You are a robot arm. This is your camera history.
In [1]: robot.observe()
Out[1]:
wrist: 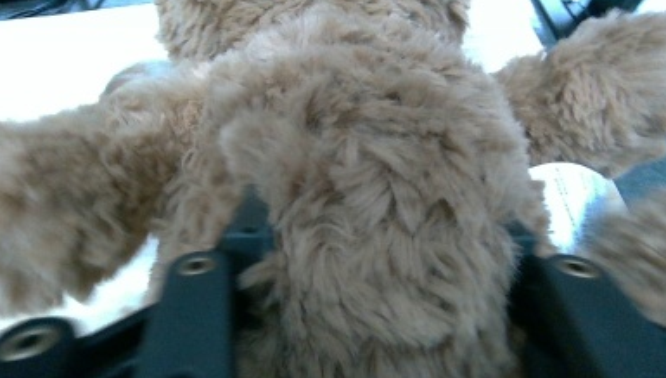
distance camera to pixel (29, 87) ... 24.2cm
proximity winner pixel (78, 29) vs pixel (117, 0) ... pixel (78, 29)
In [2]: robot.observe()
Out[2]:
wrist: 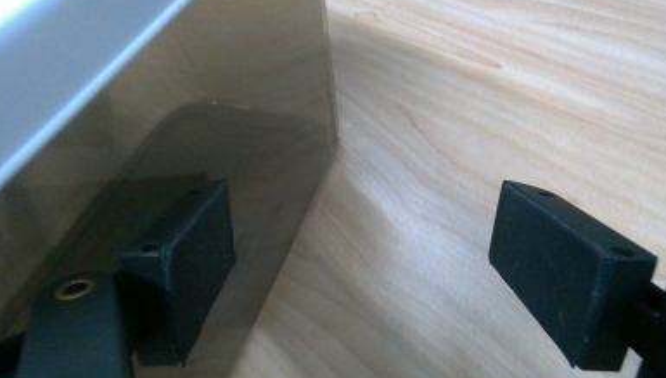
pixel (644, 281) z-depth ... 6.7cm
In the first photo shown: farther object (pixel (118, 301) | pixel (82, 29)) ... pixel (82, 29)
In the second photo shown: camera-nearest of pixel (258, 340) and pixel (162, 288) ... pixel (162, 288)
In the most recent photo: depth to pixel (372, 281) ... 15.5cm
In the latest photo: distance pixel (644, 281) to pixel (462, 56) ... 18.6cm
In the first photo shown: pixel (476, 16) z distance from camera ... 24.6cm
